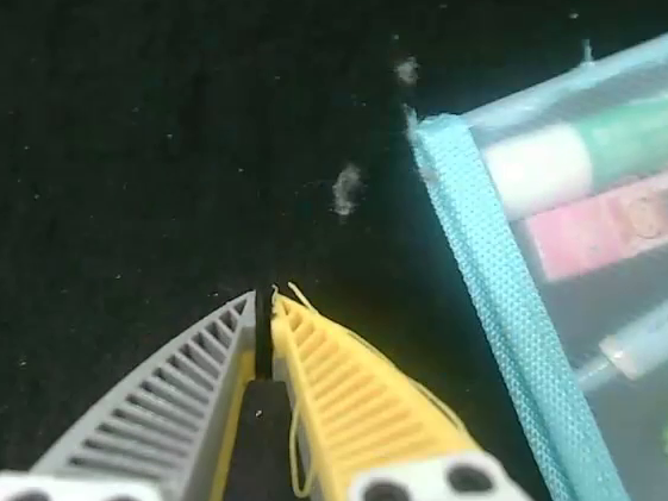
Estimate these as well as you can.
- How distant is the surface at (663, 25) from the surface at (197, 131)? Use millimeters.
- I'd say 135 mm.
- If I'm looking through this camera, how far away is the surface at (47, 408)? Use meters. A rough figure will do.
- About 0.15 m from the camera.
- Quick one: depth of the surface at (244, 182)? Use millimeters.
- It's about 153 mm away.
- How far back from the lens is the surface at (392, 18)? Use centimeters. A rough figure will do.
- The surface at (392, 18) sits about 16 cm away.
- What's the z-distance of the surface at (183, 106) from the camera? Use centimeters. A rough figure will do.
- Somewhere near 16 cm.
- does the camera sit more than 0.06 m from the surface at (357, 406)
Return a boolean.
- True
